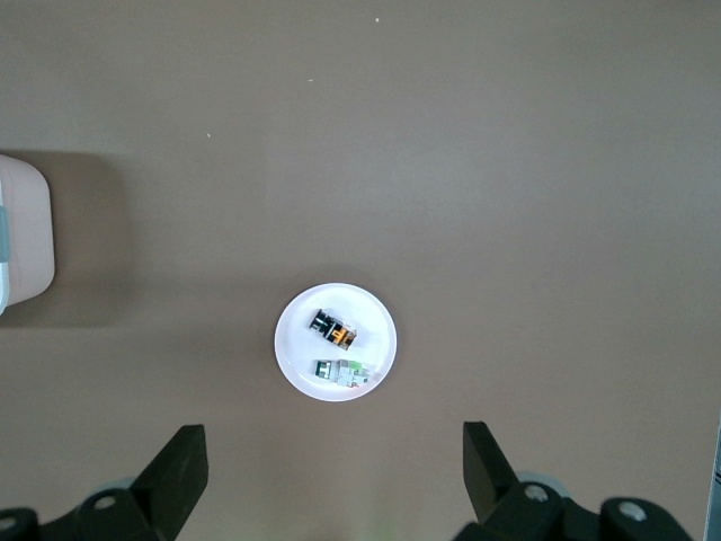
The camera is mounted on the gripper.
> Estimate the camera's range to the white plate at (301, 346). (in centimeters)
About 67.3 centimeters
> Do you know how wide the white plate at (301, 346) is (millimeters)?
About 184 millimeters
